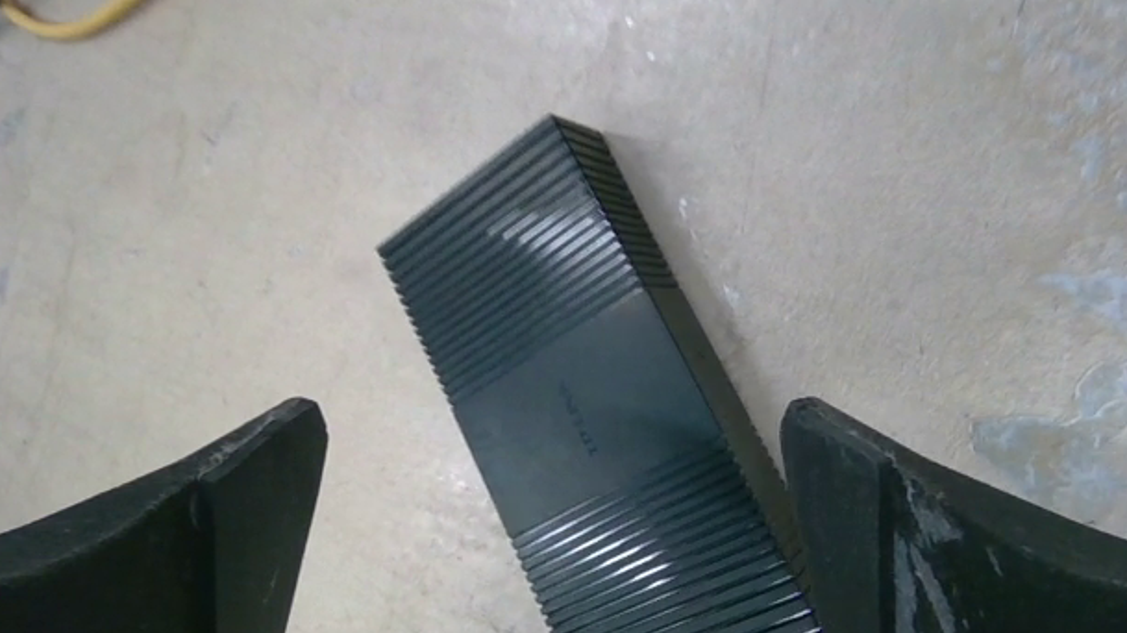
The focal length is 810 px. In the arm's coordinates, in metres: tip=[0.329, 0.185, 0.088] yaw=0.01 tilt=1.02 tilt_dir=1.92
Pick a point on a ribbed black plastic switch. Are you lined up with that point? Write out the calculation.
Ribbed black plastic switch: at (596, 406)
Where the gripper would land if lowered vertically: (649, 461)
Gap right in the image ≈ -0.013 m
Gap up in the image ≈ 0.013 m
Image right, in the arm's axes = (cos(yaw), sin(yaw)) = (cos(0.01), sin(0.01)) = (1.000, 0.010)
Image up, in the arm's axes = (-sin(yaw), cos(yaw)) = (-0.010, 1.000)
Move = gap right × image right + gap up × image up = -0.013 × (1.000, 0.010) + 0.013 × (-0.010, 1.000) = (-0.013, 0.013) m
Target = tip + move = (0.329, 0.185) + (-0.013, 0.013) = (0.316, 0.198) m
Distance to move = √((-0.013)² + 0.013²) = 0.018 m
Lined up (within 0.02 m)? 0.018 < 0.02, so yes
